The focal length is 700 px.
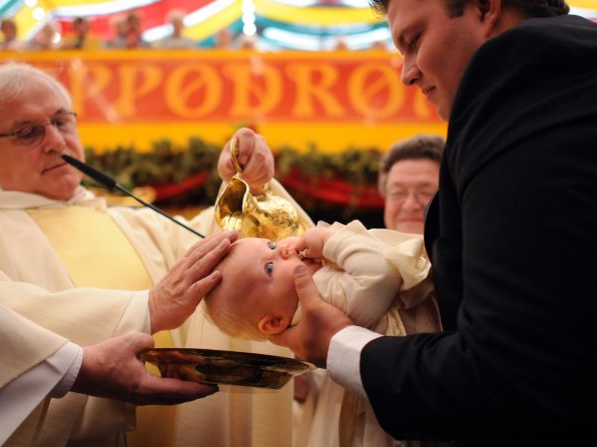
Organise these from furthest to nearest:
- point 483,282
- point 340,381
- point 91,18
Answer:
point 91,18 → point 340,381 → point 483,282

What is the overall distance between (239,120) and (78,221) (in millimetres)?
5899

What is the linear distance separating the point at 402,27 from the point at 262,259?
70 centimetres

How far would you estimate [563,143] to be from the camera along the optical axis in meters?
1.23

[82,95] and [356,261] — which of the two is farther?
[82,95]

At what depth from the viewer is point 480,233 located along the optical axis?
1.28 metres

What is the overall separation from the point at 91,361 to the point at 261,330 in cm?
47

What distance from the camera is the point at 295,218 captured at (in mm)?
2315

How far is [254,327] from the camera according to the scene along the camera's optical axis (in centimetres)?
191

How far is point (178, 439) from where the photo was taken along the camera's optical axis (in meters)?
2.37

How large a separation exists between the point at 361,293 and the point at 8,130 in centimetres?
191

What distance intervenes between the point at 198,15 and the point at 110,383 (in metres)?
13.5

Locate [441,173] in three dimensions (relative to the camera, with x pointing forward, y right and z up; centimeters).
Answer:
(158, 32, 11)

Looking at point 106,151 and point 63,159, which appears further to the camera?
point 106,151

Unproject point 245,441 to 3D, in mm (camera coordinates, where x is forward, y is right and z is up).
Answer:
(2471, -187, -776)

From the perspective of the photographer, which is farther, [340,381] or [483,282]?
[340,381]

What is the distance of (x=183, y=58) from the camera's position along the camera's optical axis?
8895mm

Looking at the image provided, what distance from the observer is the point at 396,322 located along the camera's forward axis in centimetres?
182

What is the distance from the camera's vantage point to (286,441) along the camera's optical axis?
2.50 meters

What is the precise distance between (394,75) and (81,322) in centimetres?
720

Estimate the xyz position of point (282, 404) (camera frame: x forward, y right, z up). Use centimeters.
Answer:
(252, -6, -66)

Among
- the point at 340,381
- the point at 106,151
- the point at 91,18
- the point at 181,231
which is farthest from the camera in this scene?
the point at 91,18

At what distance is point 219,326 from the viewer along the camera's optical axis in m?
1.99
